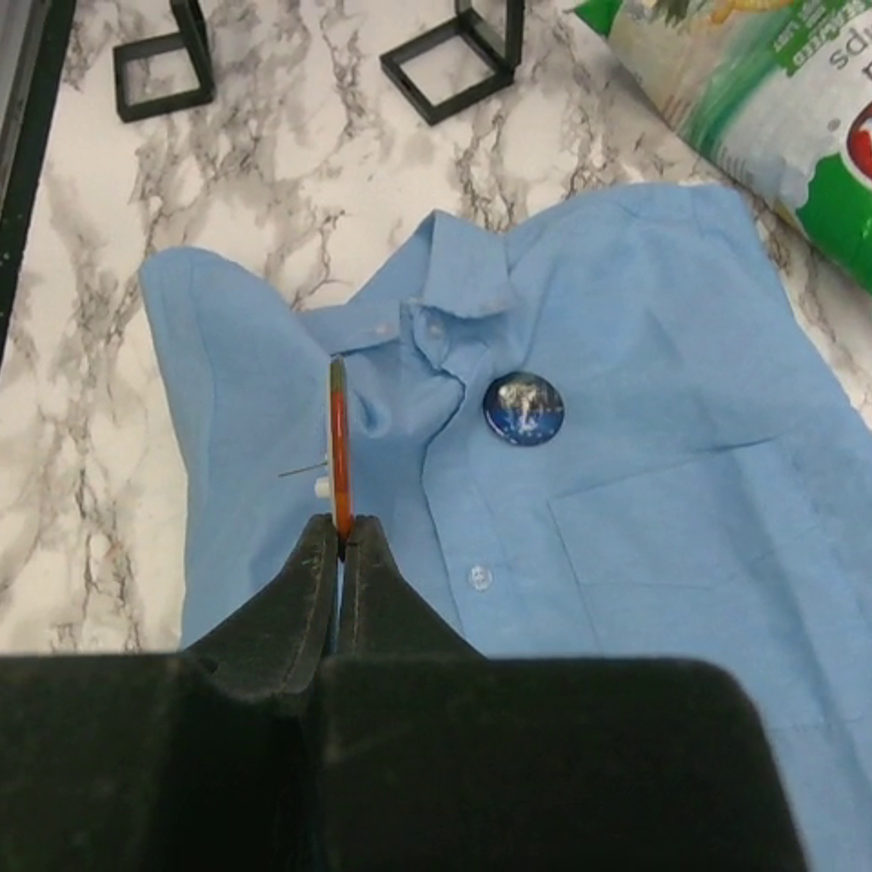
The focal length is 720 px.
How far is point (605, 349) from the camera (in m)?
0.394
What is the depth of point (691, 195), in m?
0.433
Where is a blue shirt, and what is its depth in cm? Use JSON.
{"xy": [713, 513], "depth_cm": 34.2}
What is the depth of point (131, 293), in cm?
46.3
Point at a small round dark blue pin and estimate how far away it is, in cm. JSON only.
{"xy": [524, 407], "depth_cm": 38.6}
